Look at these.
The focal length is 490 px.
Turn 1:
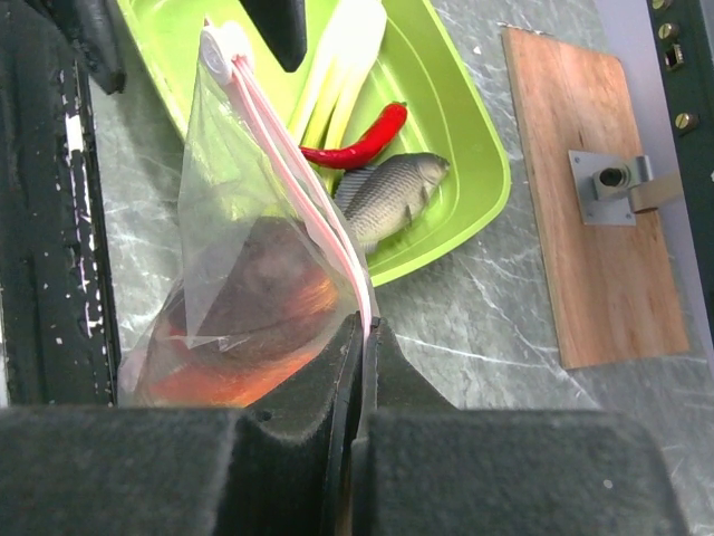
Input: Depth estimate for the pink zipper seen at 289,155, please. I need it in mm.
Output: 138mm
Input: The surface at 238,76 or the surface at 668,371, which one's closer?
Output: the surface at 238,76
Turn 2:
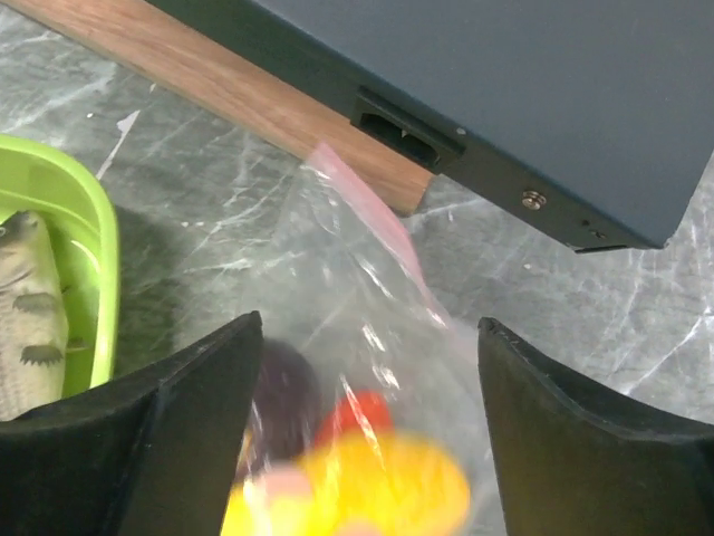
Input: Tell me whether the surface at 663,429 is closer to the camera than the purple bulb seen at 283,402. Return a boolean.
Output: true
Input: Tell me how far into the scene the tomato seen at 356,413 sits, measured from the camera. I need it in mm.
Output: 343mm
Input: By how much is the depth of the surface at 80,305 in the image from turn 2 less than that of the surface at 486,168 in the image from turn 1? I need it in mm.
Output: 151mm
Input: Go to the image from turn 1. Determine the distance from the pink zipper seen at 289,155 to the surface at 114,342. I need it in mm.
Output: 301mm
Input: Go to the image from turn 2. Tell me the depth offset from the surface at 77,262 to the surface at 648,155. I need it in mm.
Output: -219mm
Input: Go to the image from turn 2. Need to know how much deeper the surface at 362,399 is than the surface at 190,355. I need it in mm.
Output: 235mm
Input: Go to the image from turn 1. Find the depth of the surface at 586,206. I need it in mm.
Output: 592mm
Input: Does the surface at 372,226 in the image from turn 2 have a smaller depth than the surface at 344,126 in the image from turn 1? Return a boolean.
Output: true
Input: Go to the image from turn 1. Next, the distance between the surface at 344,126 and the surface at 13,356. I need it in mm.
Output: 319mm
